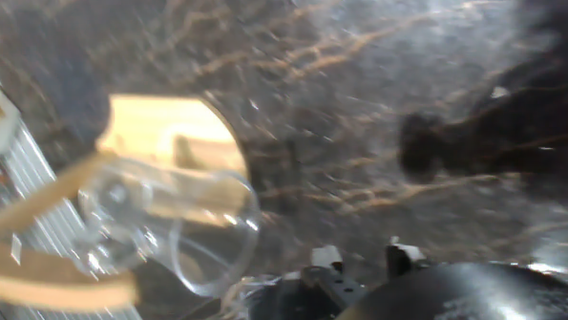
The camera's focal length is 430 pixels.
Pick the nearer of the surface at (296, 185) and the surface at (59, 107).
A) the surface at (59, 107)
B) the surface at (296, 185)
B
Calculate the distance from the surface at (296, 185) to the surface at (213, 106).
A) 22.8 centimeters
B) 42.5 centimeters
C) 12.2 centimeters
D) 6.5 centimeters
C
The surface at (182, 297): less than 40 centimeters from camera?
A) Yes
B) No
B
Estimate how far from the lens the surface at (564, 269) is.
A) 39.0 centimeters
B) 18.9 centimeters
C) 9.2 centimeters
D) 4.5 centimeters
A
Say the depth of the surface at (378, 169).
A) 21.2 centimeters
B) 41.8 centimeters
B
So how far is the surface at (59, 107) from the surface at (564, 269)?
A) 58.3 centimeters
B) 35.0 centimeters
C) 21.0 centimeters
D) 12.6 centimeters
A
